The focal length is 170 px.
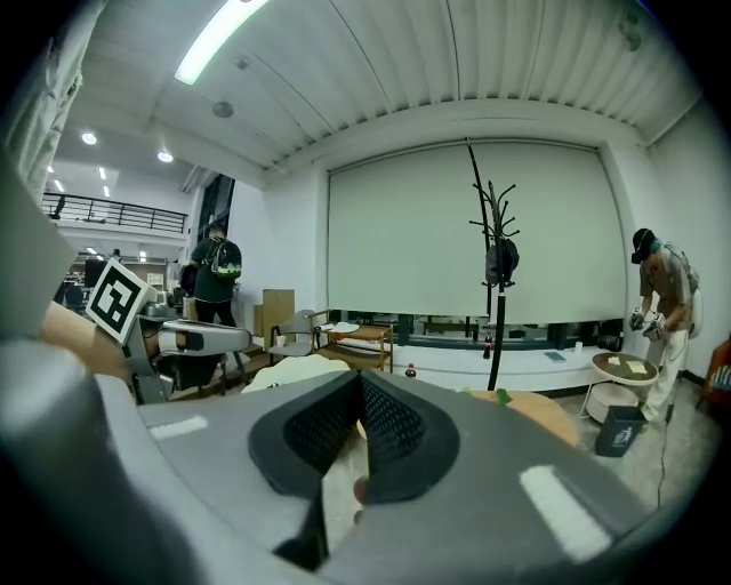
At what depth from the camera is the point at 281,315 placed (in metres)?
2.037

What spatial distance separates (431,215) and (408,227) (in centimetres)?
24.9

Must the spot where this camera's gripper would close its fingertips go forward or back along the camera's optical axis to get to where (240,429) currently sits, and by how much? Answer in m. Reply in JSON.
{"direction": "back", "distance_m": 0.048}

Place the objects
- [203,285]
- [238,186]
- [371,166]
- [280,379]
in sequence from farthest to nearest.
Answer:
[238,186] → [371,166] → [203,285] → [280,379]

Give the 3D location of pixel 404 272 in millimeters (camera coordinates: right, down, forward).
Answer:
(404, -118, 1636)

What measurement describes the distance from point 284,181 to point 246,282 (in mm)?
1617

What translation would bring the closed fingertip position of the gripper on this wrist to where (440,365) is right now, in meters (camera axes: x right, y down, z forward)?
(0.664, 0.629, 1.217)

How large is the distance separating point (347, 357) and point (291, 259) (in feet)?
4.300

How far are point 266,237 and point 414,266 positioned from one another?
6.521ft

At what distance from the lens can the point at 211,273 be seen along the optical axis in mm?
1447

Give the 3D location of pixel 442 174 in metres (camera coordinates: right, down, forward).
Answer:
(0.787, -1.090, 1.455)

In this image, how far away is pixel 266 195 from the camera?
2.246 meters

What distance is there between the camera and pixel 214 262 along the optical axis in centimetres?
141.7

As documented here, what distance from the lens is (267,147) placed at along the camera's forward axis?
170.1 centimetres

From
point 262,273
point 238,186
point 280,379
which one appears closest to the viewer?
point 280,379

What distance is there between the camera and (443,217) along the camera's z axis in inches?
58.01

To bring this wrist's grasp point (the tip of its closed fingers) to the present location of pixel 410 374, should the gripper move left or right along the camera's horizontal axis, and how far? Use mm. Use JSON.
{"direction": "right", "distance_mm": 259}

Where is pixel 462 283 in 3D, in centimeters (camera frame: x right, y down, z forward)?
(88.2, -0.7, 142.0)

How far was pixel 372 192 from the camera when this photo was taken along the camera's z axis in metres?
1.765

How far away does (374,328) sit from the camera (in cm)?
141.4

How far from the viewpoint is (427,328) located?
2440 mm

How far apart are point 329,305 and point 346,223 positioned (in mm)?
967

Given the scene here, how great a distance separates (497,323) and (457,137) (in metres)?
1.789

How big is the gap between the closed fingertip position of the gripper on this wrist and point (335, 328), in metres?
1.370

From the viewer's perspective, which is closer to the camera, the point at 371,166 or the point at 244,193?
the point at 371,166

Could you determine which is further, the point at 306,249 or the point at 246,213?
the point at 246,213
